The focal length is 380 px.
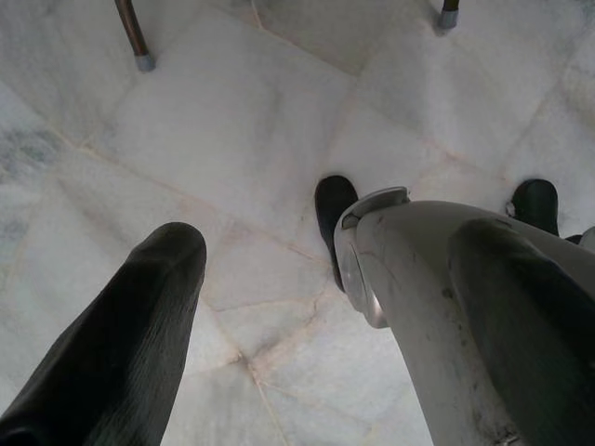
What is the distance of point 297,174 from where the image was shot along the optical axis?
0.587m

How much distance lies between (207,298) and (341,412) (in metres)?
0.296

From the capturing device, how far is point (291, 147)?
582mm

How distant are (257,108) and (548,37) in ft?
1.494

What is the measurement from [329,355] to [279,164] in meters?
0.321

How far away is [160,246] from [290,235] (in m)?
0.515

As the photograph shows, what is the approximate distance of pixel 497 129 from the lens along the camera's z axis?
1.906ft

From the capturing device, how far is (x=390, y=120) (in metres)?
0.578

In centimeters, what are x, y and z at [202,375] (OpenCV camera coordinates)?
(-16.5, 25.8, 63.0)

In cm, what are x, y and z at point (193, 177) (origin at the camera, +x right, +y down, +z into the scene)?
(-16.7, -7.0, 58.9)

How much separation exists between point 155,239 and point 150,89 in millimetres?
560

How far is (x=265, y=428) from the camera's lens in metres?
0.639

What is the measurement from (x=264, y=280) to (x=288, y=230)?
0.090m

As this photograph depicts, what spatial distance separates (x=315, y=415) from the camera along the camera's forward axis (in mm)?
635

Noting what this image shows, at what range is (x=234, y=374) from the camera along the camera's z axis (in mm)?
629

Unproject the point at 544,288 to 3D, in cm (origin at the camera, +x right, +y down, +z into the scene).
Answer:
(4.5, 1.2, 6.8)

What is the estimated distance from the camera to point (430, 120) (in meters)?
0.579

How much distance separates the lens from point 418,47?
566 mm
